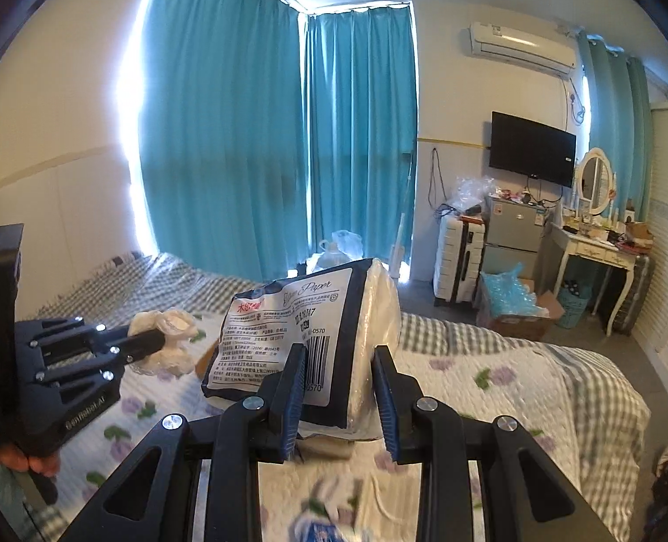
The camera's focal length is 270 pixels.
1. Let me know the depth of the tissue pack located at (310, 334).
Around 11.8 cm
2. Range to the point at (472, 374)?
Around 39.3 cm
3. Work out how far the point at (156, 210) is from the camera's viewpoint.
Around 101.2 cm
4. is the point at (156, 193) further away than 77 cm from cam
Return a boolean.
True
